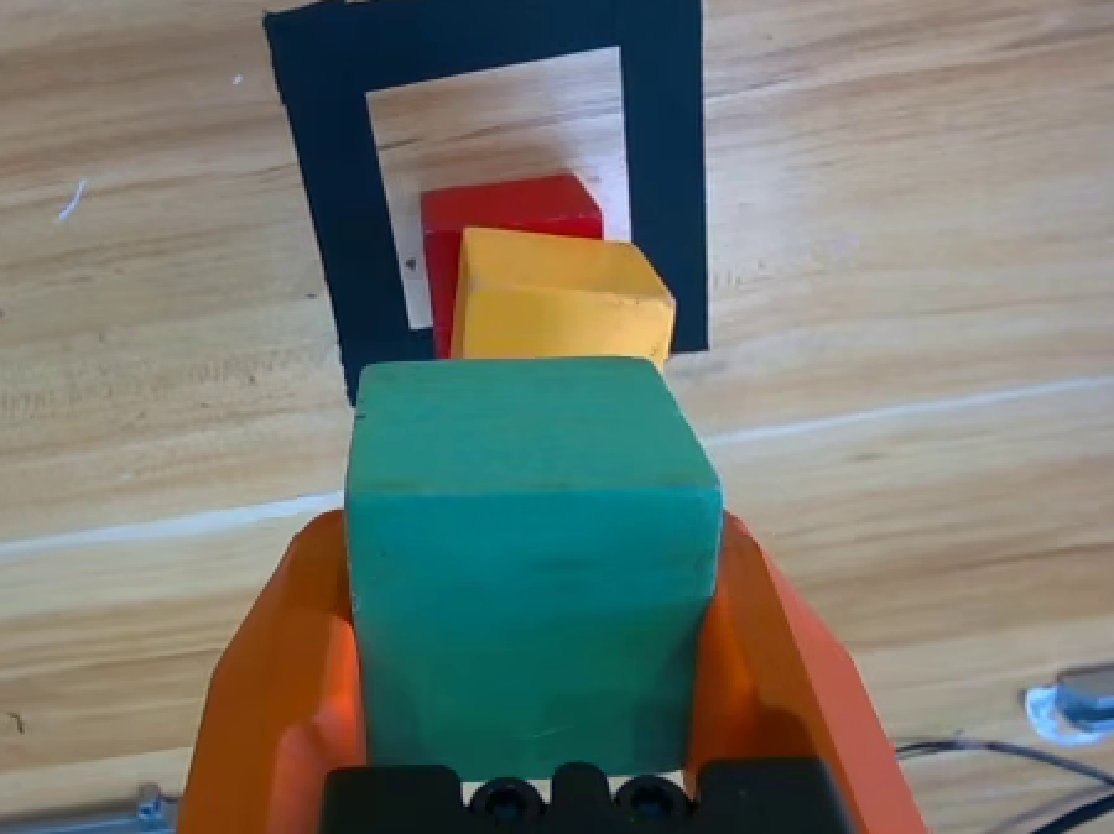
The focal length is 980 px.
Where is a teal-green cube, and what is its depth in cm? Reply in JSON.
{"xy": [531, 501], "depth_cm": 10.6}
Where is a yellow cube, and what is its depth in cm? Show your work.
Position in the image: (540, 293)
Edges: (460, 292), (673, 298)
Apparent size = √((673 − 460)² + (298 − 292)²) = 213 px
Physical size ≈ 4.0 cm
Distance = focal length × physical size ÷ apparent size = 980 × 4.0 ÷ 213 = 18.4 cm
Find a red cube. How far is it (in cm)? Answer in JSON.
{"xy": [540, 204], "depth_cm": 22.7}
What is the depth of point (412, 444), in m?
0.116
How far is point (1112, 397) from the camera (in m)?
0.284
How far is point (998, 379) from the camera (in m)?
0.280
